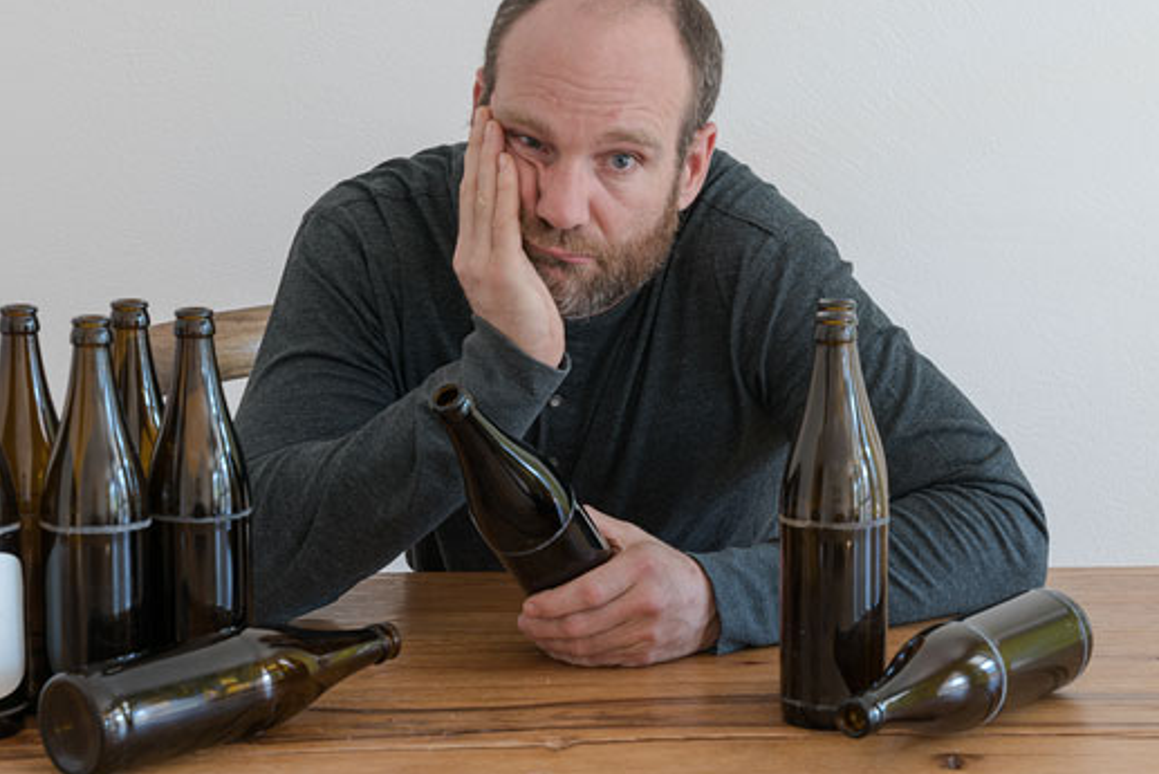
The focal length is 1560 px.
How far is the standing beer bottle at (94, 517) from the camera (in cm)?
98.6
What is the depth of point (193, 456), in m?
1.034
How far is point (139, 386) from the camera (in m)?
1.108
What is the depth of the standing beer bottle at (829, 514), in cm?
101.0
